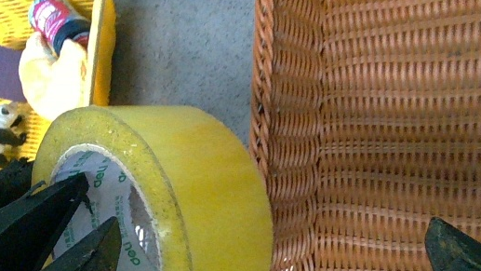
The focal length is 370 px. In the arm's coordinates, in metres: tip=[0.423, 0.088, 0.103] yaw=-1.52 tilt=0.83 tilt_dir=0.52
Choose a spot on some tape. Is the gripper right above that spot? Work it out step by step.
Tape: at (167, 169)
Where the gripper would land: (358, 220)
Gap right in the picture ≈ -0.038 m
Gap up in the picture ≈ 0.018 m
Picture right, in the arm's axes = (cos(yaw), sin(yaw)) = (cos(-1.52), sin(-1.52)) = (0.051, -0.999)
Picture up, in the arm's axes = (-sin(yaw), cos(yaw)) = (0.999, 0.051)
Move = gap right × picture right + gap up × picture up = -0.038 × (0.051, -0.999) + 0.018 × (0.999, 0.051) = (0.016, 0.039) m
New position = tip + move = (0.423, 0.088) + (0.016, 0.039) = (0.439, 0.127) m
Distance to move = √(0.016² + 0.039²) = 0.042 m
Lined up (within 0.02 m)? 0.042 ≥ 0.02, so no
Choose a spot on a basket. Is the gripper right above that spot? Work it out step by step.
Basket: at (393, 102)
Where the gripper would land: (358, 220)
Gap right in the picture ≈ 0.027 m
Gap up in the picture ≈ 0.084 m
Picture right, in the arm's axes = (cos(yaw), sin(yaw)) = (cos(-1.52), sin(-1.52)) = (0.051, -0.999)
Picture up, in the arm's axes = (-sin(yaw), cos(yaw)) = (0.999, 0.051)
Move = gap right × picture right + gap up × picture up = 0.027 × (0.051, -0.999) + 0.084 × (0.999, 0.051) = (0.085, -0.023) m
New position = tip + move = (0.423, 0.088) + (0.085, -0.023) = (0.508, 0.065) m
Distance to move = √(0.085² + (-0.023)²) = 0.088 m
Lined up (within 0.02 m)? 0.088 ≥ 0.02, so no
